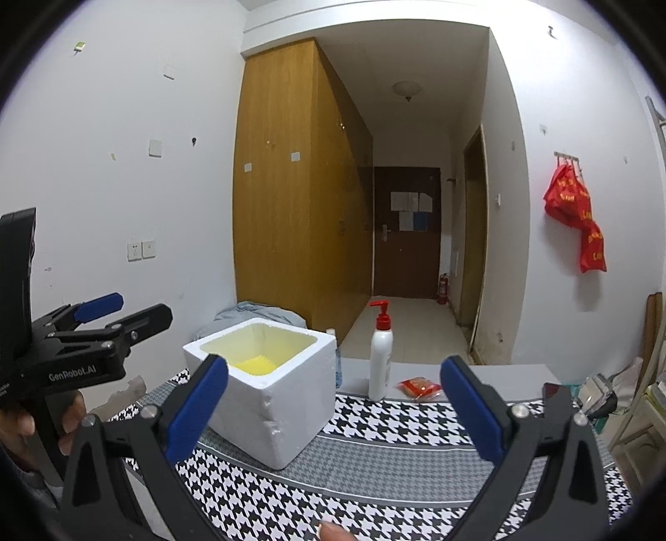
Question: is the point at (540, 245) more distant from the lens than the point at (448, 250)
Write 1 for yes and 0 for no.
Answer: 0

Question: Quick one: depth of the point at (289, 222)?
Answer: 1.54 m

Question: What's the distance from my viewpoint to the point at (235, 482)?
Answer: 0.26 m

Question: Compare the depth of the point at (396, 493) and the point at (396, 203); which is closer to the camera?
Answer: The point at (396, 493)

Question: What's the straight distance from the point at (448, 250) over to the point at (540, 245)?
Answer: 2.67 m

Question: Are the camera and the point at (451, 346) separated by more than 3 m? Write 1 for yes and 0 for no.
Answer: 0

